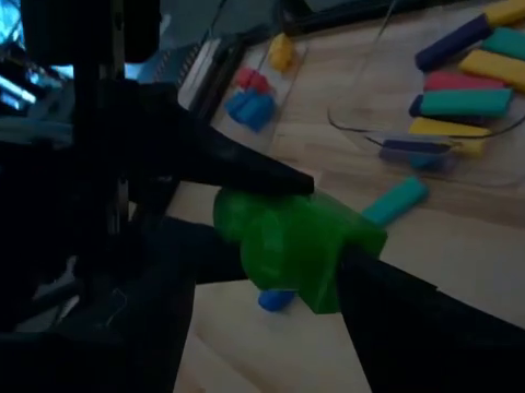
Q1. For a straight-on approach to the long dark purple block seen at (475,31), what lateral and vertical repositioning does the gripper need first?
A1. 9.6 inches to the right; 3.6 inches up

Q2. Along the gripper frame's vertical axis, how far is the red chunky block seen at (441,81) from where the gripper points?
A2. 1.6 inches up

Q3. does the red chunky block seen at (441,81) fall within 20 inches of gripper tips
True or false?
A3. true

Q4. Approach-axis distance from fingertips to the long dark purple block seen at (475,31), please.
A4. 12.4 inches

